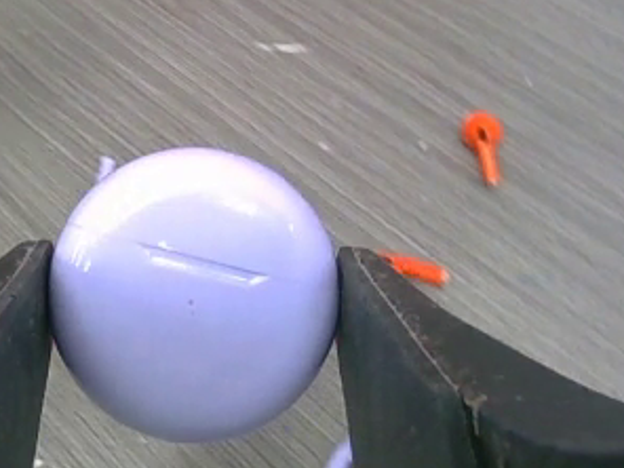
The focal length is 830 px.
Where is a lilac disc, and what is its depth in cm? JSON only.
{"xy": [192, 289], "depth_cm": 13.0}
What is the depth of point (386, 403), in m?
0.106
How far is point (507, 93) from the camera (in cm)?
37.0
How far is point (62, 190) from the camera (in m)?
0.350
